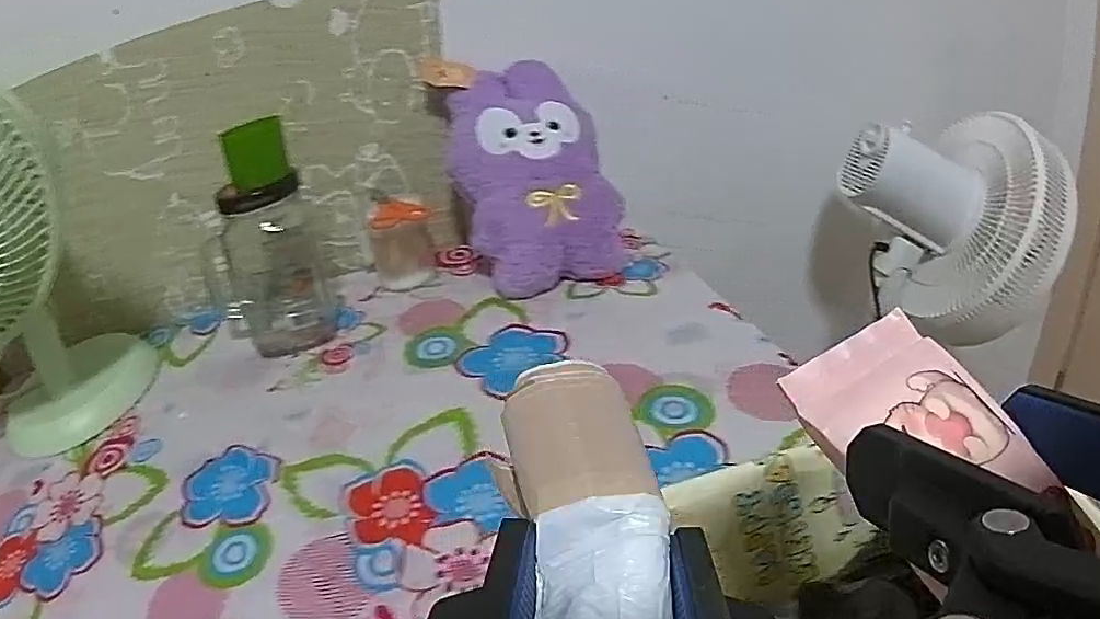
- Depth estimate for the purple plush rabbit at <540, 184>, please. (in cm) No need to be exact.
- The purple plush rabbit at <540, 184> sits about 55 cm away.
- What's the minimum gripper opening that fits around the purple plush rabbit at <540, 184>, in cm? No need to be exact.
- About 13 cm, judging by the image.
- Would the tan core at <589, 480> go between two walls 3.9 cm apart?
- yes
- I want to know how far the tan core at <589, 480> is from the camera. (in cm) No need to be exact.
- Approximately 12 cm.
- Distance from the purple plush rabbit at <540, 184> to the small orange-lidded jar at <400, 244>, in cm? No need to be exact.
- Around 14 cm, point to point.
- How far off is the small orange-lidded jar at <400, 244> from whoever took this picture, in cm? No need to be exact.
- Roughly 58 cm from the viewpoint.
